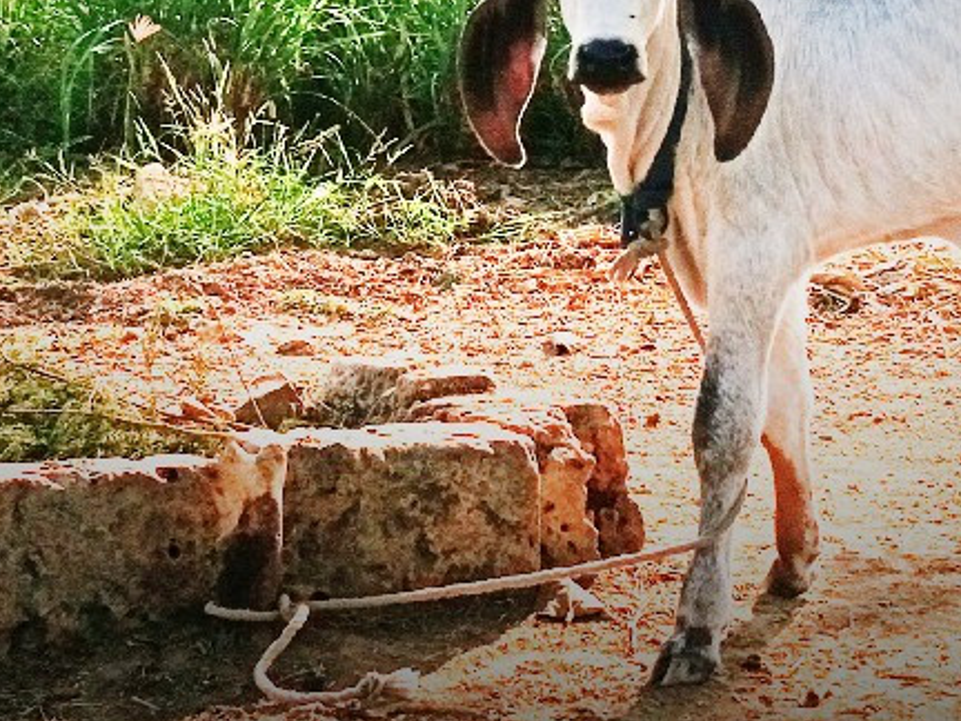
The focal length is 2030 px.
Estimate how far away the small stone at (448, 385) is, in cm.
290.4
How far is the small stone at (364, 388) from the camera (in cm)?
300.8
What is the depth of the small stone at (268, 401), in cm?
298.8
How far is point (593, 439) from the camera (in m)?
2.803
